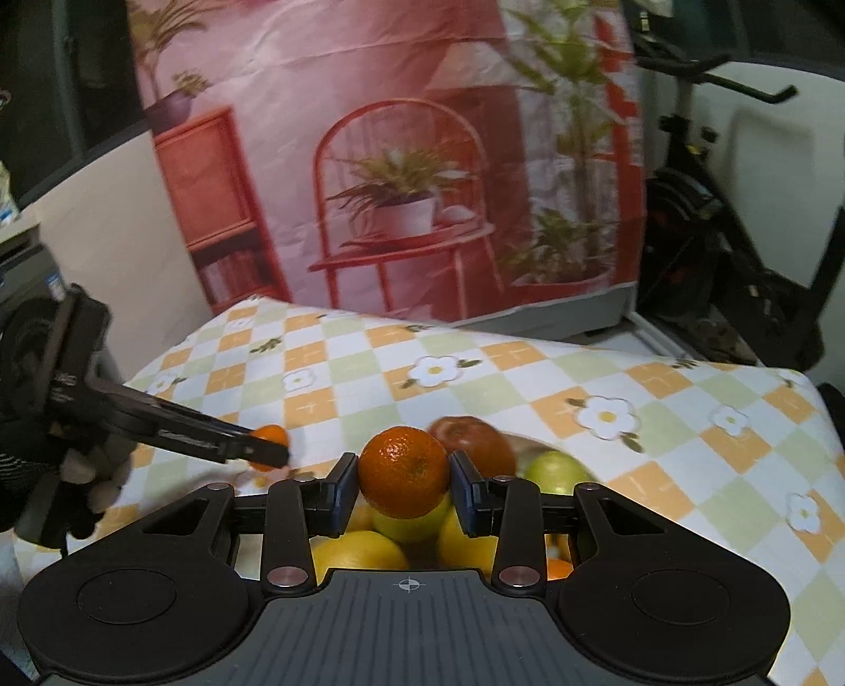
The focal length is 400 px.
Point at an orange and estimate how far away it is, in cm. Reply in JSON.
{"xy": [403, 467], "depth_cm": 12.9}
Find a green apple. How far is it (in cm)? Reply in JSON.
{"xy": [555, 473], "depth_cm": 21.5}
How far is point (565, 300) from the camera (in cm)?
109.4
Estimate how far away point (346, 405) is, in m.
0.390
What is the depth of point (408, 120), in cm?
75.9
